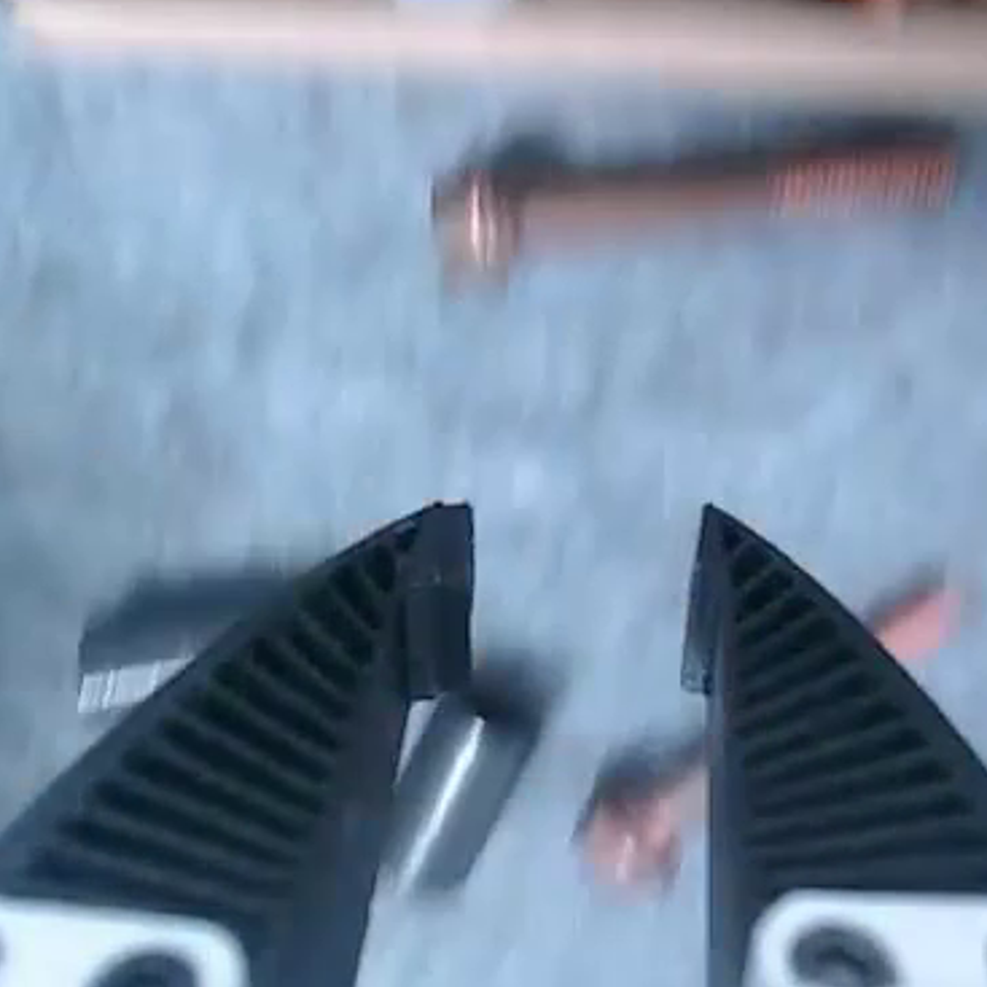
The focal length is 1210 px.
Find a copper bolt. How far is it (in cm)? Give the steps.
Pixel: (488, 213)
Endpoints: (434, 225), (949, 192)
Apparent size = √((949 - 434)² + (225 - 192)²) = 516 px
True size ≈ 7.7 cm
Depth = focal length · true size / apparent size = 1210 · 7.7 / 516 = 18.1 cm
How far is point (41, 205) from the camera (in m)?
0.187
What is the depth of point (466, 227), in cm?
16.9
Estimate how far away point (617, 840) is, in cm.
19.8
